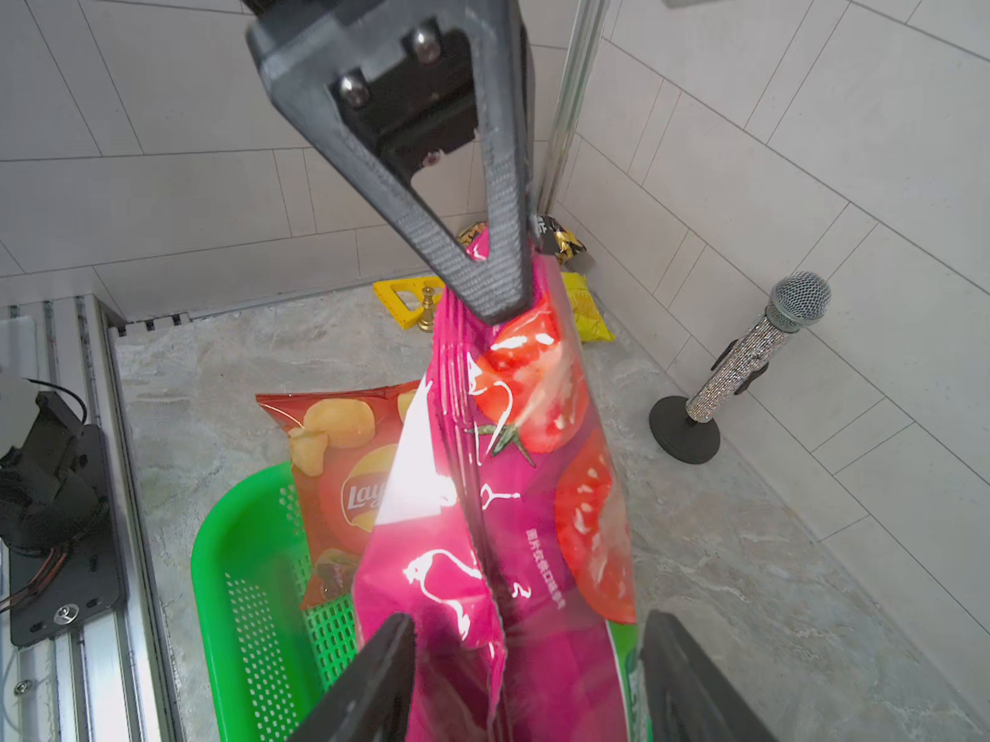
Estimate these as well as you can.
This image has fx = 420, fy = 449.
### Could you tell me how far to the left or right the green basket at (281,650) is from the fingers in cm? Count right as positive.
-22.0

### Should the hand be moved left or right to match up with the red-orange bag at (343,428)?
left

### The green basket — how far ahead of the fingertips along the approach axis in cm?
16.8

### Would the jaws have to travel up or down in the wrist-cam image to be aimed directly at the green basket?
down

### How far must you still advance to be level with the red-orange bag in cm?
21.8

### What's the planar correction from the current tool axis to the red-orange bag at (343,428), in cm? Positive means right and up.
(-14.9, -8.2)

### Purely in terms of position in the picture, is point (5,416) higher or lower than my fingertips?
higher

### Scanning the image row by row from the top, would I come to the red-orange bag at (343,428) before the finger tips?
yes

